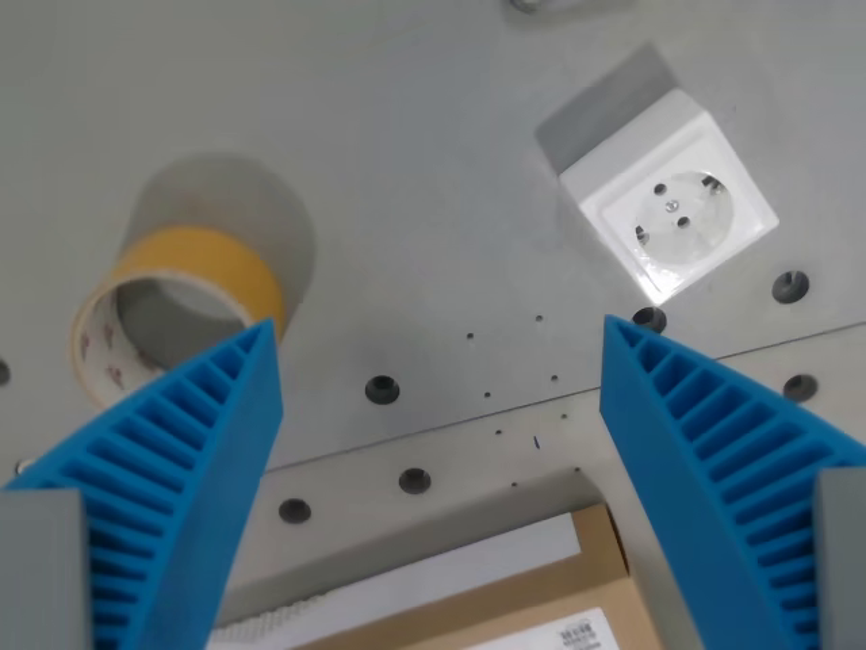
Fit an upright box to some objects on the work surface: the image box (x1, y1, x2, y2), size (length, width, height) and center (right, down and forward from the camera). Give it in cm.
1. white power socket: [560, 89, 778, 305], [6.1, 6.1, 5.1], [10.0, -5.7, 35.8] cm
2. yellow tape roll: [70, 226, 287, 408], [8.8, 6.3, 5.1], [-11.9, -0.7, 37.7] cm

